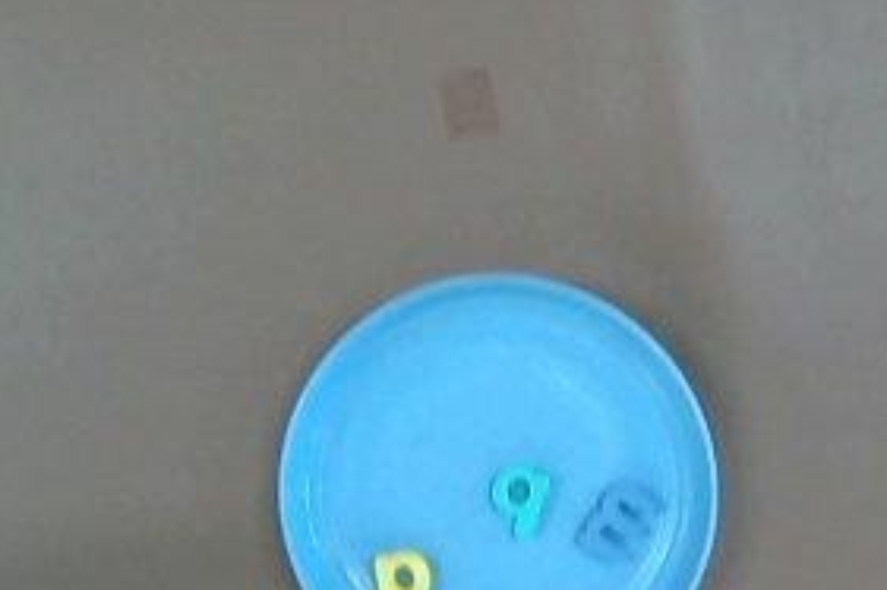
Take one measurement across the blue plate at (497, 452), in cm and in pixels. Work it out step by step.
Real size ≈ 19.7 cm
Opposite edges: (282, 492), (718, 492)
Size in pixels = 718 − 282 = 436 px
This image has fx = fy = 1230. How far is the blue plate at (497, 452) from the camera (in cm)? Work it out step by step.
Distance = focal length × real size ÷ size in pixels = 1230 × 19.7 ÷ 436 = 55.6 cm
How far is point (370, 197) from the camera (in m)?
0.561
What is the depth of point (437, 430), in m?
0.566
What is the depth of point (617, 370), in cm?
56.0
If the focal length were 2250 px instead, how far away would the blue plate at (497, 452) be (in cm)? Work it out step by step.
Distance = focal length × real size ÷ size in pixels = 2250 × 19.7 ÷ 436 = 101.7 cm
